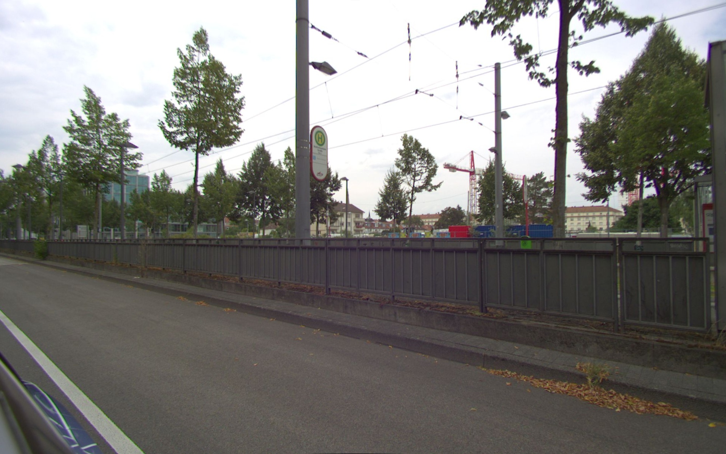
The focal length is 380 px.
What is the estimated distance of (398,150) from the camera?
19354 mm

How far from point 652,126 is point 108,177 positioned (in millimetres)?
21810

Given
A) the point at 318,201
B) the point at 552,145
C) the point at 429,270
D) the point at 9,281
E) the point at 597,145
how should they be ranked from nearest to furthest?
the point at 552,145 → the point at 429,270 → the point at 9,281 → the point at 597,145 → the point at 318,201

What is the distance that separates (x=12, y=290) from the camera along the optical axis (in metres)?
11.1

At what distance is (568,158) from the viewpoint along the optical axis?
4660 mm

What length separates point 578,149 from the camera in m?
24.8

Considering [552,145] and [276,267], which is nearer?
[552,145]

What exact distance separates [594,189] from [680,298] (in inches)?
987

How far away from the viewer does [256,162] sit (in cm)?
4769

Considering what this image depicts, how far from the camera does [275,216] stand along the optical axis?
4891 centimetres

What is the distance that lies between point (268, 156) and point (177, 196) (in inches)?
511

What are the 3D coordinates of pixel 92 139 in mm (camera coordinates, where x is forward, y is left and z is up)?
(17584, 12344, 3888)

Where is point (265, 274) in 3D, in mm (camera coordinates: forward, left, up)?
(7894, 1917, -980)

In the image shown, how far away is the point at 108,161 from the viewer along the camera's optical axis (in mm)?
17791

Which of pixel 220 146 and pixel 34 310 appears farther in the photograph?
pixel 220 146

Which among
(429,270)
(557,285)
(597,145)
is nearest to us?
(557,285)

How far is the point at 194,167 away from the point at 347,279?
7.18 meters

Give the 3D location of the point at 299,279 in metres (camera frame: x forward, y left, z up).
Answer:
(7.12, 1.10, -0.99)

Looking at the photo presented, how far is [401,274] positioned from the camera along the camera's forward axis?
5612 millimetres

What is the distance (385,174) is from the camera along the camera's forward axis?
35017 mm

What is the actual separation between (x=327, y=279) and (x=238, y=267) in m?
2.88

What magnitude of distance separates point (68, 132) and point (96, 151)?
1302 millimetres

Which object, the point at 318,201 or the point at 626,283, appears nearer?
the point at 626,283
